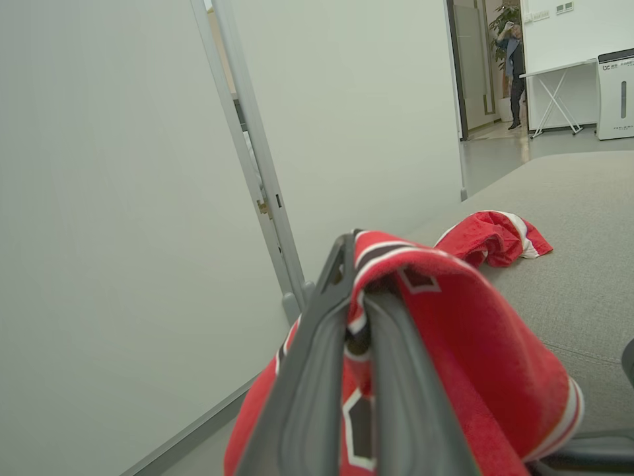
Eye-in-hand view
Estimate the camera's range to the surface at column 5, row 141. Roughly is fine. Approximately 52cm.
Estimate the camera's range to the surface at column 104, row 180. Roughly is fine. Approximately 61cm.
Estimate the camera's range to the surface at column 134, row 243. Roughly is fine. Approximately 65cm.
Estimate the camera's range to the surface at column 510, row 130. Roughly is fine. Approximately 395cm.
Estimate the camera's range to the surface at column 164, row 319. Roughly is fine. Approximately 70cm.
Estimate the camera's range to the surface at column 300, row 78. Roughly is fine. Approximately 83cm.
